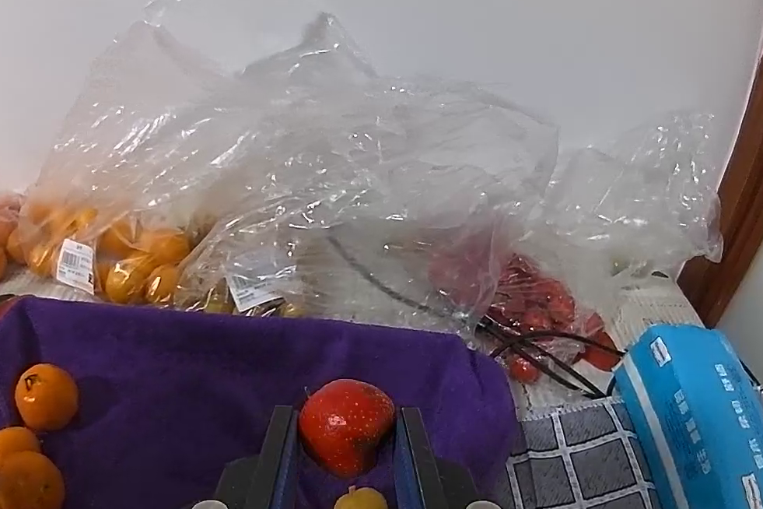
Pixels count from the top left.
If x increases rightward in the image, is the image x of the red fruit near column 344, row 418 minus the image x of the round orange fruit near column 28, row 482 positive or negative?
positive

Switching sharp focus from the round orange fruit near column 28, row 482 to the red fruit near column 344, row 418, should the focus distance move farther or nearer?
nearer

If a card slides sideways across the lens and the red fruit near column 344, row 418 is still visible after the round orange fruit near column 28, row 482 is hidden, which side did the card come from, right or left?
left

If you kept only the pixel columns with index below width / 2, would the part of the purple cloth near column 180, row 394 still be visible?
yes

